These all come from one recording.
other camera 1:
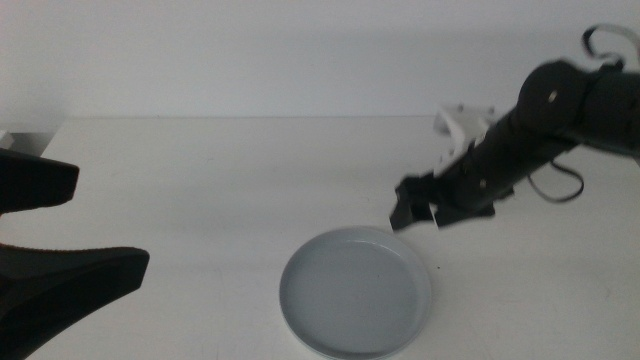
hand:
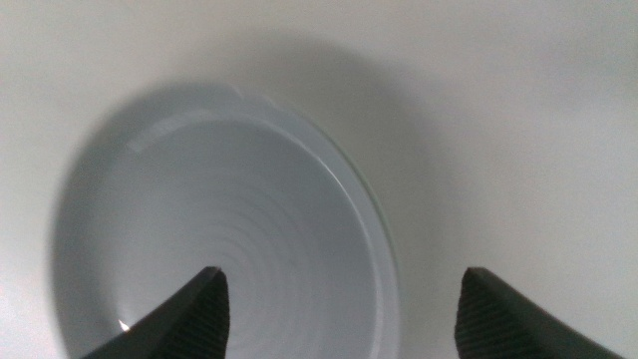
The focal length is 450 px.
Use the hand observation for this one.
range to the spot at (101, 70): 0.256 m
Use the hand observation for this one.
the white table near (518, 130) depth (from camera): 0.184 m
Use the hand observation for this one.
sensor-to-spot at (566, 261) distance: 0.180 m
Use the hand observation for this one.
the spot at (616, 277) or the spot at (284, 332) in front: The spot at (616, 277)
